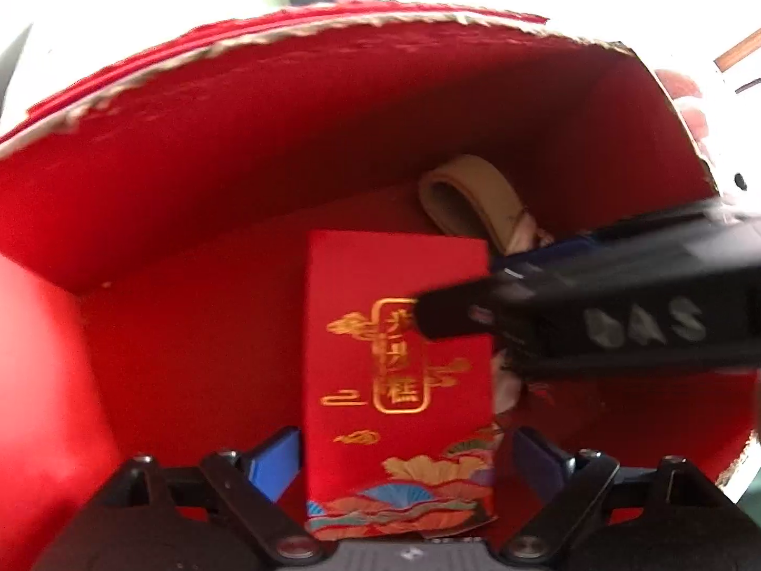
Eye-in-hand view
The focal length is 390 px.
The red cardboard box or the red envelope, which one's closer? Answer: red cardboard box
Does a 10 centimeters opening suffice to grasp the red envelope across its width? Answer: yes
The red cardboard box near (192,160) from the red envelope near (397,366), distance in centimetres? Answer: 10.8
